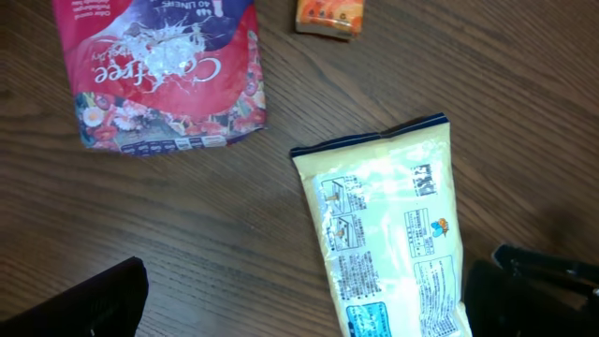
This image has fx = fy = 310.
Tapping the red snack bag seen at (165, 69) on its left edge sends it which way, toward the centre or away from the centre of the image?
Toward the centre

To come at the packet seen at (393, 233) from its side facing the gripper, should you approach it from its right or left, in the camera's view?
Left

